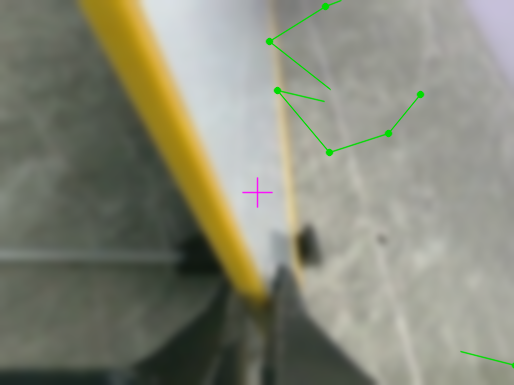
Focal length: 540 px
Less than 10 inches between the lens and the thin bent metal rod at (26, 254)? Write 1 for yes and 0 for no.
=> 1
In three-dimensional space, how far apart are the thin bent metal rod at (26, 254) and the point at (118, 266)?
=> 1.4 inches
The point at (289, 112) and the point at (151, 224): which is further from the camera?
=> The point at (289, 112)
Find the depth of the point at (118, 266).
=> 8.6 inches
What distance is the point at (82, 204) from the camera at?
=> 8.6 inches
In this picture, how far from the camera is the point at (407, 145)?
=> 16.7 inches
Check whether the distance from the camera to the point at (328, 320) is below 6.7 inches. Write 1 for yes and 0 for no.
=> 0
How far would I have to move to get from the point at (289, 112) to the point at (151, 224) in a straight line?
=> 5.4 inches
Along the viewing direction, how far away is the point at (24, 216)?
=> 7.9 inches
